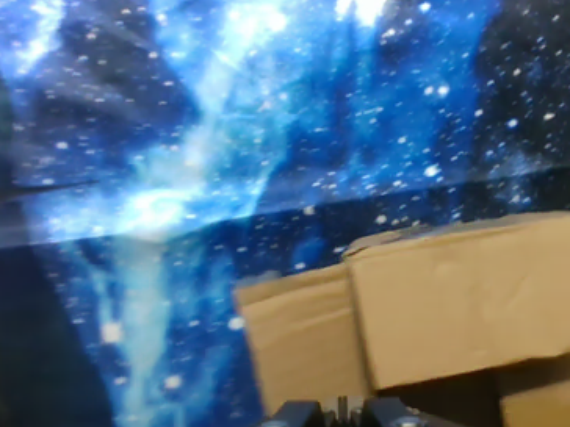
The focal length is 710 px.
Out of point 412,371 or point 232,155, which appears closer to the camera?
point 412,371

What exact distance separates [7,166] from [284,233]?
0.571 ft

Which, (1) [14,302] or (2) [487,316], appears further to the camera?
(1) [14,302]

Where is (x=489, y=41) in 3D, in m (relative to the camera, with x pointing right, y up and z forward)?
(0.126, 0.106, 0.428)

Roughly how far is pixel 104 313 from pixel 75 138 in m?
0.109

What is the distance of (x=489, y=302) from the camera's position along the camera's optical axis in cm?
29.0

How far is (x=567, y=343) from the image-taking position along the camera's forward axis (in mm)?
280

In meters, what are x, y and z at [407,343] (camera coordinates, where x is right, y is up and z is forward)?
(0.051, -0.054, 0.293)

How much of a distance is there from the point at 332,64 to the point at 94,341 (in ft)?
0.741

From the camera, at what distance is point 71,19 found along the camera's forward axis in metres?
0.449

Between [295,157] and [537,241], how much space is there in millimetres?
185

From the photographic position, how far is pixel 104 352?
452 mm

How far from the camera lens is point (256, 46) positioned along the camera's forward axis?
440 mm

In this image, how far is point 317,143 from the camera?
43.9 centimetres

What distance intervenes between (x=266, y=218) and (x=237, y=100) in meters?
0.075

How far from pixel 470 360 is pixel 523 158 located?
18.4 cm

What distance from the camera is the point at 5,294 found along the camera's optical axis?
17.94 inches

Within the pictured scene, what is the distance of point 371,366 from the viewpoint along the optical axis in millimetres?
294

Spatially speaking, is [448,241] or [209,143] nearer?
[448,241]

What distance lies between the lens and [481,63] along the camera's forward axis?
42.9 cm

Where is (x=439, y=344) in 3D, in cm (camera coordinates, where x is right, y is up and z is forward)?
(6.4, -5.5, 29.0)
